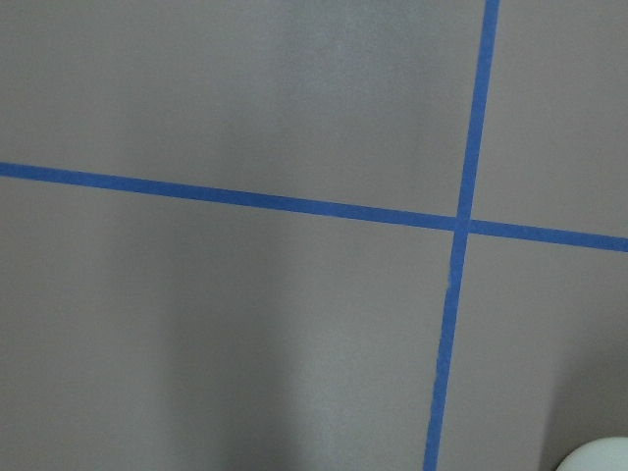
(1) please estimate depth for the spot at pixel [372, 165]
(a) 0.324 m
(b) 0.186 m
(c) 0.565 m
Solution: (a) 0.324 m
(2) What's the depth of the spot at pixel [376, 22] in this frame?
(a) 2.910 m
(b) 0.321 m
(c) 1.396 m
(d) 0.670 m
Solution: (b) 0.321 m
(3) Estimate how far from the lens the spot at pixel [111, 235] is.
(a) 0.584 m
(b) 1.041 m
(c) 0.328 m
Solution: (c) 0.328 m
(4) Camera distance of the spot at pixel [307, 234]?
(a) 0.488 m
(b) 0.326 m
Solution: (b) 0.326 m
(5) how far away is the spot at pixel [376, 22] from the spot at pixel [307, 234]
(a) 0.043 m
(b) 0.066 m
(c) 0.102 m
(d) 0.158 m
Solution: (d) 0.158 m
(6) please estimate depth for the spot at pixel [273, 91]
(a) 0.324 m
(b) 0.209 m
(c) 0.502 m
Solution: (a) 0.324 m
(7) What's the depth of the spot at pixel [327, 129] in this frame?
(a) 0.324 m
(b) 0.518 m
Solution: (a) 0.324 m
